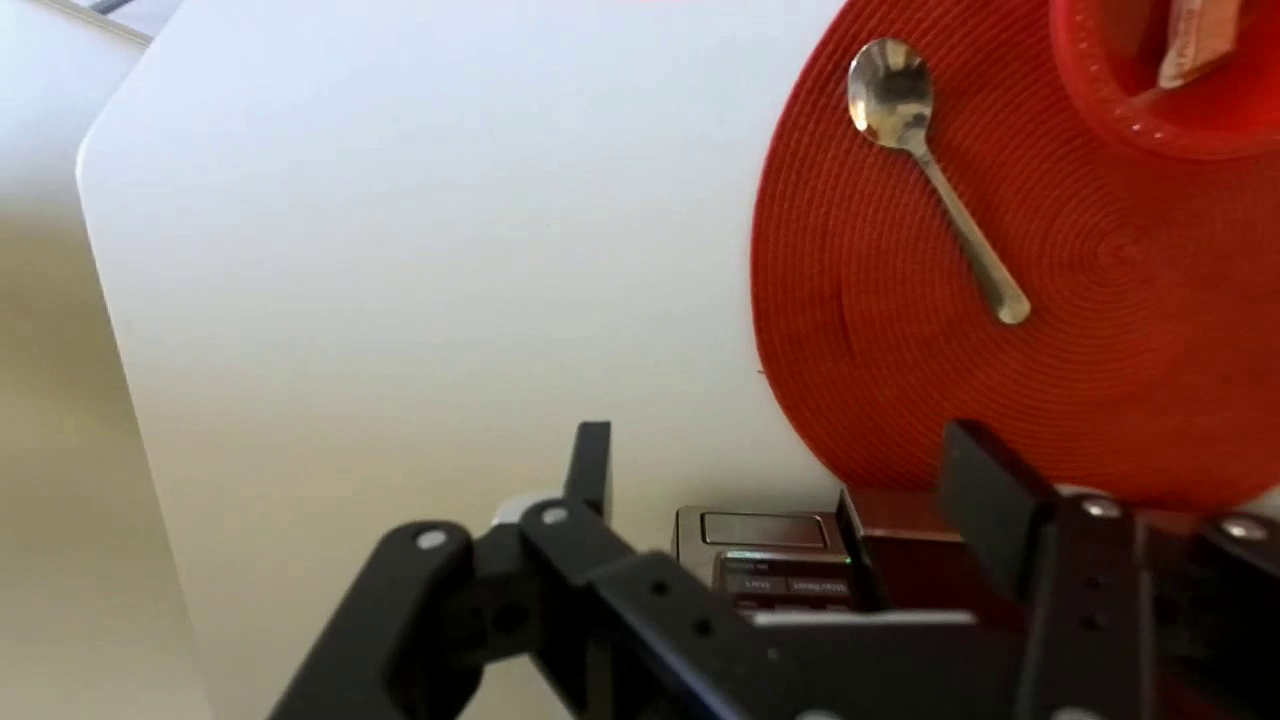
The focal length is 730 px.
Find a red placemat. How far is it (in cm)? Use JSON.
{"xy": [1126, 388], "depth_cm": 38.9}
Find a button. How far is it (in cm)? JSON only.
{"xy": [815, 586], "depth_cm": 34.5}
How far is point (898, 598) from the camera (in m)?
0.340
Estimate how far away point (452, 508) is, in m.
0.442
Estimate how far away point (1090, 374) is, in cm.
38.6
